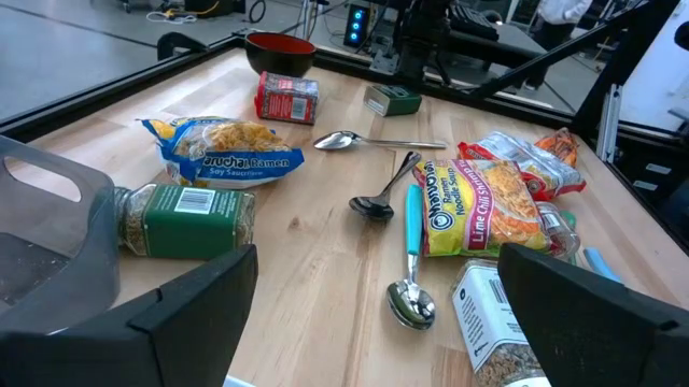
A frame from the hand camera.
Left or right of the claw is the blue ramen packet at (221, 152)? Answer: With respect to the fingers, the blue ramen packet at (221, 152) is located on the left.
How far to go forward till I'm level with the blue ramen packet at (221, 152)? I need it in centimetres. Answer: Moving straight along its axis, the tool tip reaches the level of the blue ramen packet at (221, 152) after 22.0 cm.
